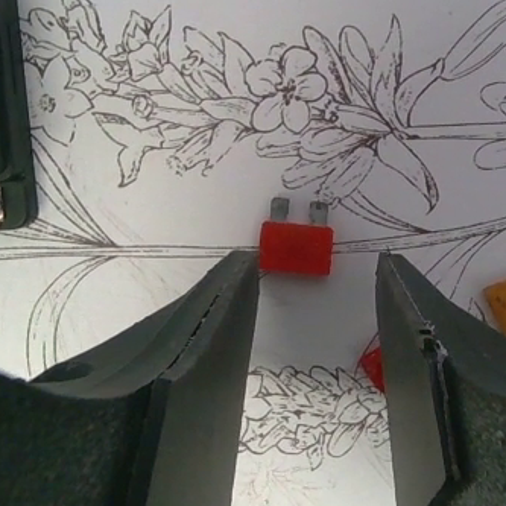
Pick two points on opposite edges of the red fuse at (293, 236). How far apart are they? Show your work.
True size: about 1.8 cm
Opposite edges: (262, 234), (333, 239)
Apparent size = sqrt((333 - 262)^2 + (239 - 234)^2) = 71 px
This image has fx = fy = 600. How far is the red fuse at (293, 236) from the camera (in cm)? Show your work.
Depth = focal length * true size / apparent size = 600 * 1.8 / 71 = 15.2 cm
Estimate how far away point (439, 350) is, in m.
0.086
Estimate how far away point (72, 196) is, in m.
0.155
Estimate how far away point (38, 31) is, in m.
0.152
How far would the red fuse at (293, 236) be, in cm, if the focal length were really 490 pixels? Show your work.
Depth = focal length * true size / apparent size = 490 * 1.8 / 71 = 12.4 cm
